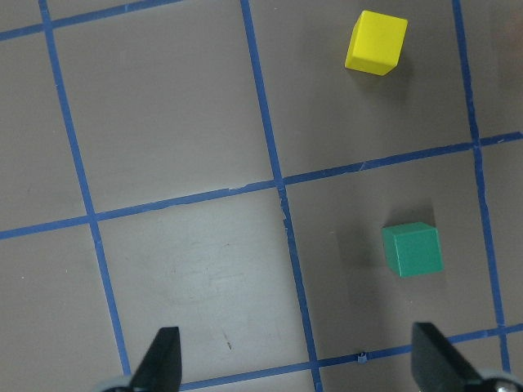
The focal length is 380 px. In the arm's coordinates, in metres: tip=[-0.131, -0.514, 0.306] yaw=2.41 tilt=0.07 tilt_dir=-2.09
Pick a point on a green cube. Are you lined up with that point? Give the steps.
Green cube: pixel (413, 249)
Where the gripper would land: (279, 232)
Gap right in the picture ≈ 0.147 m
Gap up in the picture ≈ -0.014 m
Picture right, in the arm's axes = (cos(yaw), sin(yaw)) = (cos(2.41), sin(2.41)) = (-0.744, 0.668)
Picture up, in the arm's axes = (-sin(yaw), cos(yaw)) = (-0.668, -0.744)
Move = gap right * picture right + gap up * picture up = 0.147 * (-0.744, 0.668) + (-0.014) * (-0.668, -0.744) = (-0.100, 0.109) m
New position = tip + move = (-0.131, -0.514) + (-0.100, 0.109) = (-0.231, -0.405) m
Distance to move = sqrt((-0.100)^2 + 0.109^2) = 0.148 m
Lined up (within 0.02 m)? 0.148 >= 0.02, so no
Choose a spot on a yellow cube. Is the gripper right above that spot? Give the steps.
Yellow cube: pixel (378, 33)
Where the gripper would land: (279, 232)
Gap right in the picture ≈ 0.107 m
Gap up in the picture ≈ 0.219 m
Picture right, in the arm's axes = (cos(yaw), sin(yaw)) = (cos(2.41), sin(2.41)) = (-0.744, 0.668)
Picture up, in the arm's axes = (-sin(yaw), cos(yaw)) = (-0.668, -0.744)
Move = gap right * picture right + gap up * picture up = 0.107 * (-0.744, 0.668) + 0.219 * (-0.668, -0.744) = (-0.226, -0.091) m
New position = tip + move = (-0.131, -0.514) + (-0.226, -0.091) = (-0.357, -0.605) m
Distance to move = sqrt((-0.226)^2 + (-0.091)^2) = 0.244 m
Lined up (within 0.02 m)? 0.244 >= 0.02, so no
